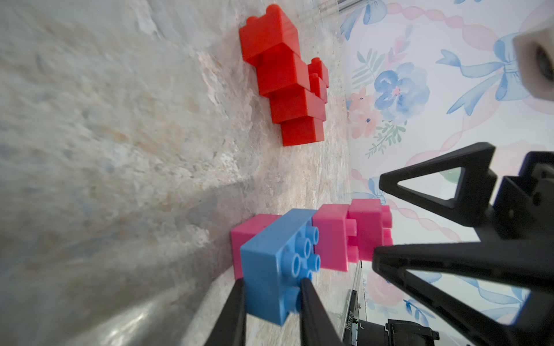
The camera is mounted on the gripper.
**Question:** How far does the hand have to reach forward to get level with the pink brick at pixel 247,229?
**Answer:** The pink brick at pixel 247,229: 0.024 m.

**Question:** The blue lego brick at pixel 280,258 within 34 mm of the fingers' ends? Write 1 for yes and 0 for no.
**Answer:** 1

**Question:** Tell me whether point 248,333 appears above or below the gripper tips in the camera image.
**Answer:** In the camera image, point 248,333 is below the gripper tips.

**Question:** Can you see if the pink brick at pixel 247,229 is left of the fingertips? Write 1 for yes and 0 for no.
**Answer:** 1

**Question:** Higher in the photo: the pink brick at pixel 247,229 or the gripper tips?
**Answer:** In the photo, the pink brick at pixel 247,229 appears higher than the gripper tips.

